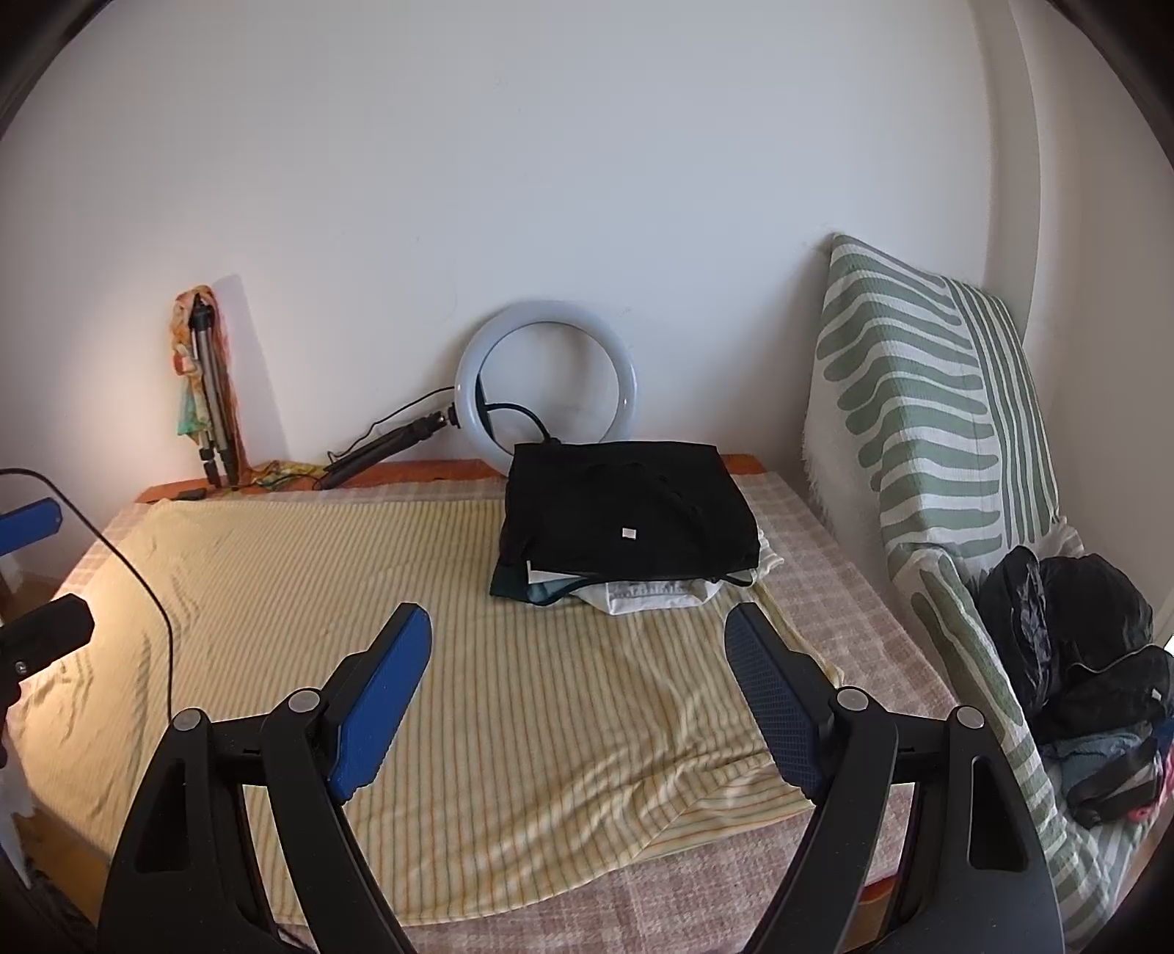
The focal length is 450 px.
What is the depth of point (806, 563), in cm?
46.7
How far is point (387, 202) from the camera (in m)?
0.448
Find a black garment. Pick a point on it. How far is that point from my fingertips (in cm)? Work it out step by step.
Where the fingertips would meet: at (586, 610), depth: about 12.9 cm
Black garment: at (625, 508), depth: about 41.4 cm
Forward = object depth - fingertip depth = 41.4 - 12.9 = 28.5 cm
Right of the fingertips: about 3.8 cm
Down from the fingertips: about -1.7 cm
Straight-line distance = sqrt(forward^2 + right^2 + down^2) = sqrt(28.5^2 + 3.8^2 + (-1.7)^2) = 28.8 cm
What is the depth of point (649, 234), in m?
0.525
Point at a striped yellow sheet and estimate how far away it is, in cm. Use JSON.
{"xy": [569, 743], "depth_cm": 28.3}
